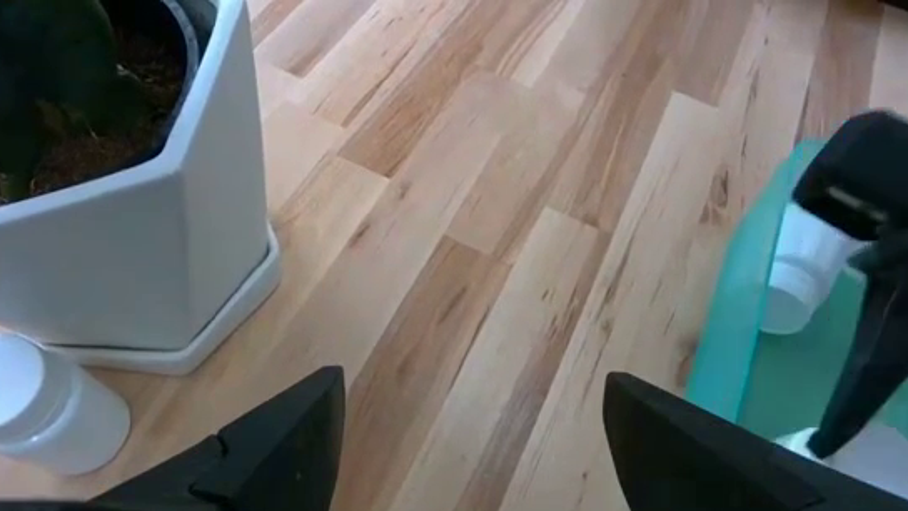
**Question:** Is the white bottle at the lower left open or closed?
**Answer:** It is closed with a white cap.

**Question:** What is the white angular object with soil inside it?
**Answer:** It is a plant pot.

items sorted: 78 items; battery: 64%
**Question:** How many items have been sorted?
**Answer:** 78 items have been sorted.

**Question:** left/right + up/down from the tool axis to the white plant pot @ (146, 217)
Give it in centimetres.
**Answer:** Left: 9.5 cm, up: 2.5 cm

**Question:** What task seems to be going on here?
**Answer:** Collecting white bottles into a teal bin

